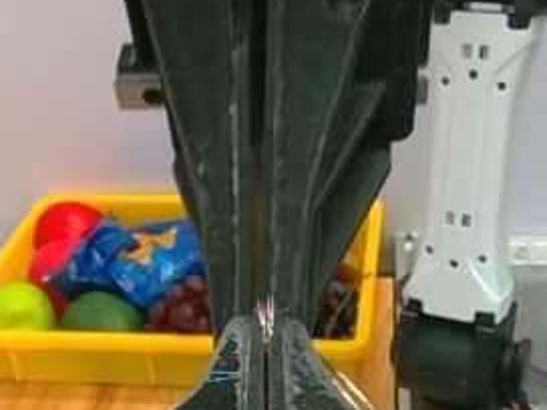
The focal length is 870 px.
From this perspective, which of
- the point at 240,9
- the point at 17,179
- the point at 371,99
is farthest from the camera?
the point at 17,179

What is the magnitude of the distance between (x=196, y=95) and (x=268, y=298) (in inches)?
1.60

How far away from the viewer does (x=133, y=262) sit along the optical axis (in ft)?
2.63

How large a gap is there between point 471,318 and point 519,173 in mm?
359

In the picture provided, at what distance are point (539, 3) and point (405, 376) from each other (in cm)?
25.7

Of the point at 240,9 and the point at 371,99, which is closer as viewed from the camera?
the point at 240,9

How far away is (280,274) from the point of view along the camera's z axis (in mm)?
163

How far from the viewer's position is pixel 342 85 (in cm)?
16.4

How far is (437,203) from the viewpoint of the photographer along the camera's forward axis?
0.55m

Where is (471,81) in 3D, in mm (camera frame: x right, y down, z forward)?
(118, -74, 524)

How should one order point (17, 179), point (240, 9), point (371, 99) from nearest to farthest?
point (240, 9) < point (371, 99) < point (17, 179)

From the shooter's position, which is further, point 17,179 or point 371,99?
point 17,179

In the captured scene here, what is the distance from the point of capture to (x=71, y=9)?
0.85m

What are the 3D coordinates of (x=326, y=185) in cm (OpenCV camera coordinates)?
(1.0, -0.4, 17.1)

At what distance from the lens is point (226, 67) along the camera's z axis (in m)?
0.16

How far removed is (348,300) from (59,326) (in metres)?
0.26

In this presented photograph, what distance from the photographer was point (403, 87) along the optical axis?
207 mm

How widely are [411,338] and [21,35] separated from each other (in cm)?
52.2

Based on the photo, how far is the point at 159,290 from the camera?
2.551 ft

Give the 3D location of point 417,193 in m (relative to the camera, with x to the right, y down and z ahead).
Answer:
(0.146, -0.011, 0.887)

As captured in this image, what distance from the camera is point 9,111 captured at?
918mm

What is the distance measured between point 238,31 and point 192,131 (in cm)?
2.1
